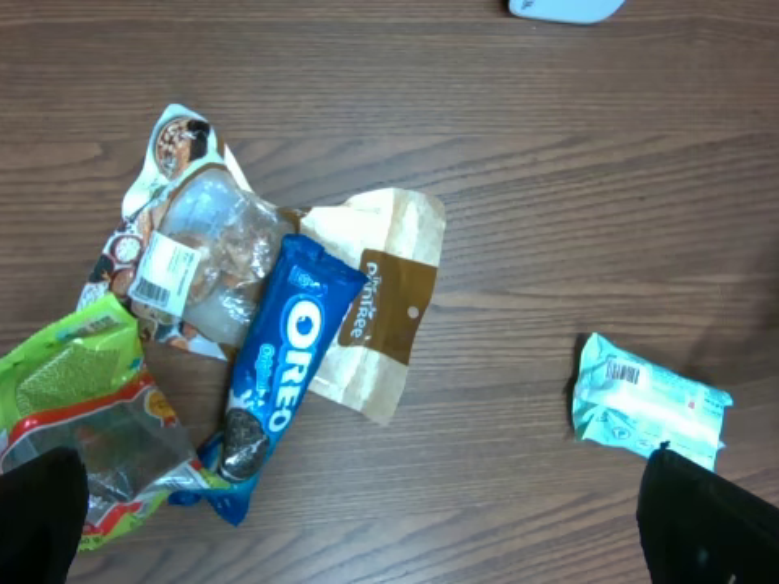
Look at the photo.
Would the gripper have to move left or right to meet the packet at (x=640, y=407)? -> right
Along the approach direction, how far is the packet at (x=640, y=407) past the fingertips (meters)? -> approximately 0.238 m
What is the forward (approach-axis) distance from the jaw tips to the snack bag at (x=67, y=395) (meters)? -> approximately 0.180 m
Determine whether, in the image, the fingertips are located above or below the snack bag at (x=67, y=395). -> below
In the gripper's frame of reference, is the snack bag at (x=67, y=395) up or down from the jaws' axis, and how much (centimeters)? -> 11.7 cm down
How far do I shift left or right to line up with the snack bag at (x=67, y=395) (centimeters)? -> 17.0 cm left
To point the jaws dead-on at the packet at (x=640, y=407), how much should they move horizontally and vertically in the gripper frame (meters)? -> 0.208 m right / 0.172 m down
